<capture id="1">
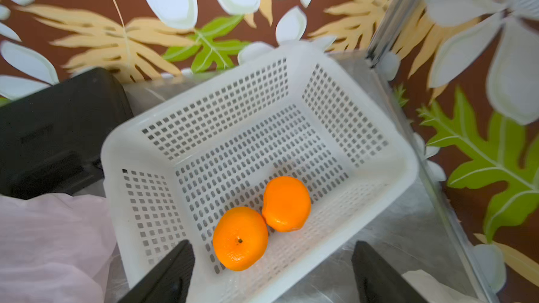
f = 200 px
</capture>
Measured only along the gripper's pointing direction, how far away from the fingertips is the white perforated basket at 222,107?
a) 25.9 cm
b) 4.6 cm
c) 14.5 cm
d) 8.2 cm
a)
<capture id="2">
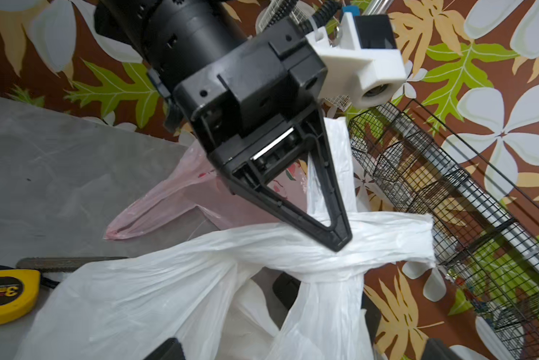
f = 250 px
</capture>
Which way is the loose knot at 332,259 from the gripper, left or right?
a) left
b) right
b)
